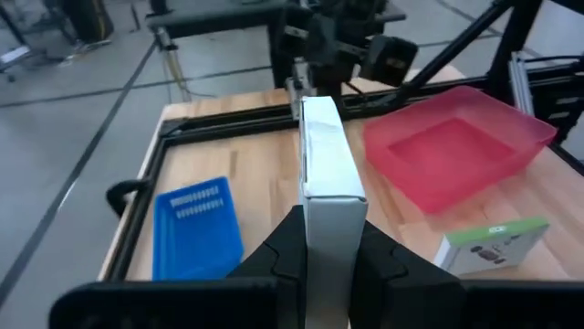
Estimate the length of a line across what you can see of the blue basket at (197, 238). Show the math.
Actual size: about 12.1 cm
Edge pixels: (154, 228), (238, 228)
Size in pixels = 238 - 154 = 84 px
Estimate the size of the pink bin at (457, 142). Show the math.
Actual size: about 26.7 cm
Edge pixels: (386, 176), (516, 110)
Size in pixels = sqrt((516 - 386)^2 + (176 - 110)^2) = 146 px
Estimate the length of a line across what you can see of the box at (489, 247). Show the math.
Actual size: about 12.5 cm
Edge pixels: (434, 258), (540, 238)
Size in pixels = sqrt((540 - 434)^2 + (258 - 238)^2) = 108 px
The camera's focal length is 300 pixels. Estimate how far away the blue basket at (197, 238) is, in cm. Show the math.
Depth = focal length * actual size / size in pixels = 300 * 12.1 / 84 = 43.2 cm
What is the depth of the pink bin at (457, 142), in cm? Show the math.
Depth = focal length * actual size / size in pixels = 300 * 26.7 / 146 = 54.9 cm
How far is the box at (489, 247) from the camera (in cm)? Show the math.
Depth = focal length * actual size / size in pixels = 300 * 12.5 / 108 = 34.7 cm
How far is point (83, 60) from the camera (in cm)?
356.7
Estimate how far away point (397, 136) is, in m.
0.58
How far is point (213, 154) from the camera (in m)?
0.62
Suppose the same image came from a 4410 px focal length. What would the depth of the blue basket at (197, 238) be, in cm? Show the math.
Depth = focal length * actual size / size in pixels = 4410 * 12.1 / 84 = 635.2 cm
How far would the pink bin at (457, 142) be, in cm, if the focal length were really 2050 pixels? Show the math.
Depth = focal length * actual size / size in pixels = 2050 * 26.7 / 146 = 374.9 cm
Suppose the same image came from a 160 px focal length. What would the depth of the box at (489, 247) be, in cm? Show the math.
Depth = focal length * actual size / size in pixels = 160 * 12.5 / 108 = 18.5 cm
